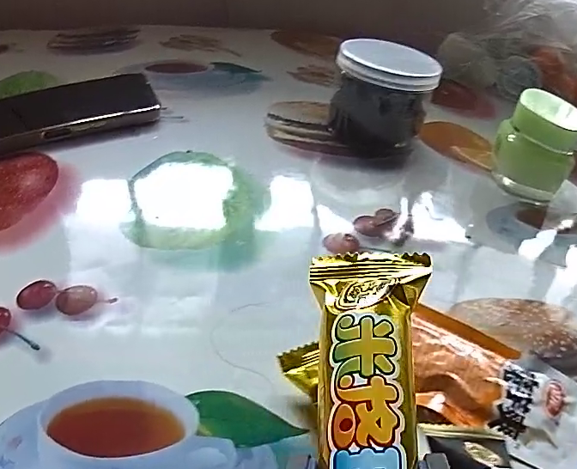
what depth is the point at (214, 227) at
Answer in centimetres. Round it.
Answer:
approximately 27 centimetres
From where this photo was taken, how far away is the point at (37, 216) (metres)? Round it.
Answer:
approximately 0.26 metres
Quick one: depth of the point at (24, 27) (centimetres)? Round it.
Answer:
approximately 50 centimetres
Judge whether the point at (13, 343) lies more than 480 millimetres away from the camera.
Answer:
no
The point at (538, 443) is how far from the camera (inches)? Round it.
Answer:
approximately 7 inches
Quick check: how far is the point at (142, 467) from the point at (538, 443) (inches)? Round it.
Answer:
approximately 6 inches
